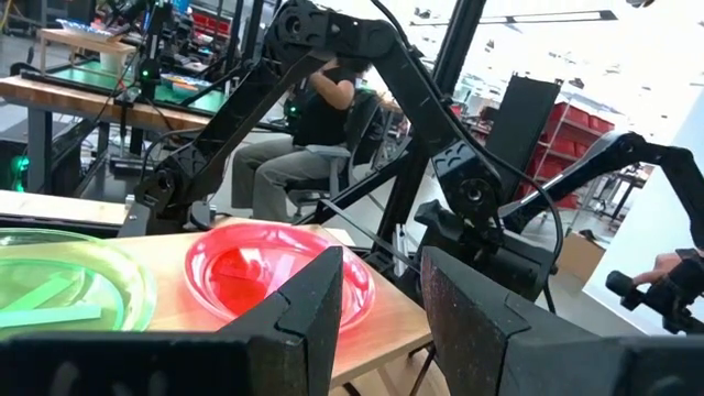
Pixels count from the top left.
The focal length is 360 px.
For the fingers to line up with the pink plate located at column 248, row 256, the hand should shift 10.7 centimeters to the left.
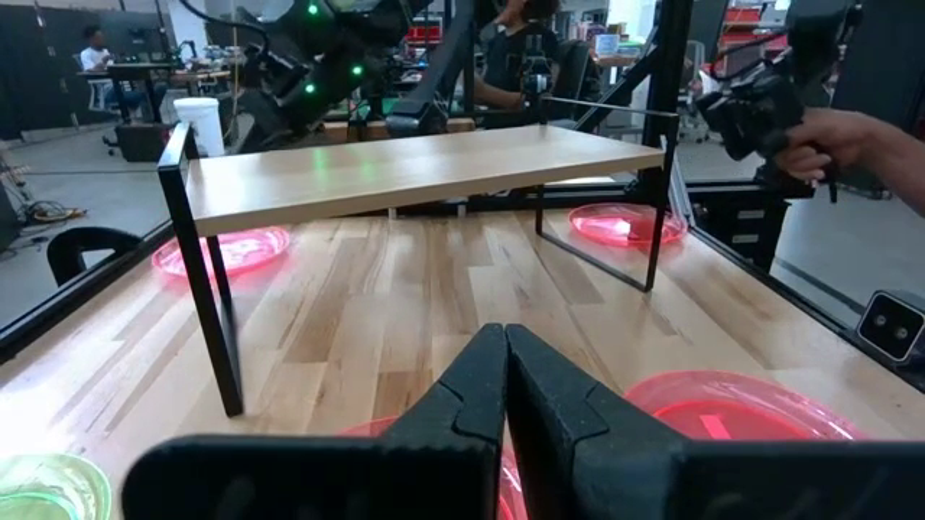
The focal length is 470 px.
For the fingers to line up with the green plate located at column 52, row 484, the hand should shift 26.3 centimeters to the left.
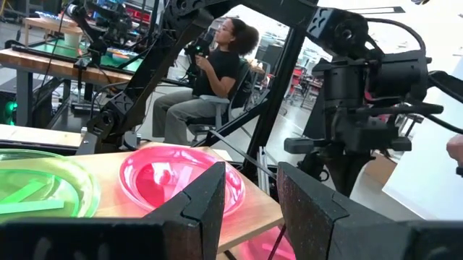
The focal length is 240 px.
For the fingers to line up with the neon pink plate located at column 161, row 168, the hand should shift 10.5 centimeters to the left.
